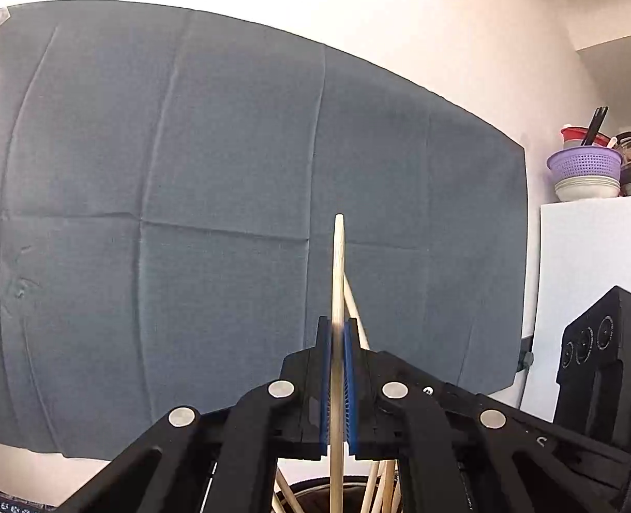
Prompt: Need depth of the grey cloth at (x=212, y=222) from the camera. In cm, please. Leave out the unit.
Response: 36

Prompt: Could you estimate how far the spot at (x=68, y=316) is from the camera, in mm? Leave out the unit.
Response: 278

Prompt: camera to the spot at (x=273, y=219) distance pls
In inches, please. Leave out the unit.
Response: 15

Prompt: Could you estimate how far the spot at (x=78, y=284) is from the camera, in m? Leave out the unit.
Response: 0.28

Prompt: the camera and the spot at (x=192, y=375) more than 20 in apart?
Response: No.

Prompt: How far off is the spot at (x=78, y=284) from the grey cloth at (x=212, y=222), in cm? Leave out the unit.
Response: 18

